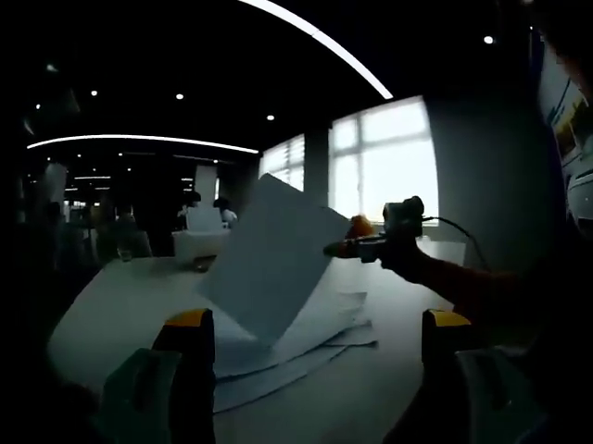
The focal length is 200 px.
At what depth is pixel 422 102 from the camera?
1.95 m

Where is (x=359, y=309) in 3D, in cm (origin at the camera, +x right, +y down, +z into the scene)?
(11.4, 21.3, 43.3)

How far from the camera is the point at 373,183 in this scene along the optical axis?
266.2 cm

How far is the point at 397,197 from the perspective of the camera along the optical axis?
2.40m

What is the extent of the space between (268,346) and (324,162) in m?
3.31

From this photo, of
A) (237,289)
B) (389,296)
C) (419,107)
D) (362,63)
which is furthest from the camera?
(419,107)

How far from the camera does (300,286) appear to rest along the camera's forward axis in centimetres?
33.4

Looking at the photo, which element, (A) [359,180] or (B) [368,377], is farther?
(A) [359,180]

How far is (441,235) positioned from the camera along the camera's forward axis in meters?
1.94

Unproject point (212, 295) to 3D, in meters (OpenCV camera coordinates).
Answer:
(-0.179, 0.130, 0.296)

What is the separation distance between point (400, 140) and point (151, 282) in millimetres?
2843

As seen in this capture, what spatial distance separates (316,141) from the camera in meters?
3.46

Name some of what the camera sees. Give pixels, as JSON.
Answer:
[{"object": "white table", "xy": [119, 310]}]

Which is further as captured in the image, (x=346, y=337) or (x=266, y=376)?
(x=346, y=337)

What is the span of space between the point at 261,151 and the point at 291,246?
507.5cm

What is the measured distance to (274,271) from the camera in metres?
0.33

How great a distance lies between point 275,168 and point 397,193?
9.929ft

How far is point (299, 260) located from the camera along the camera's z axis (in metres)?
0.34
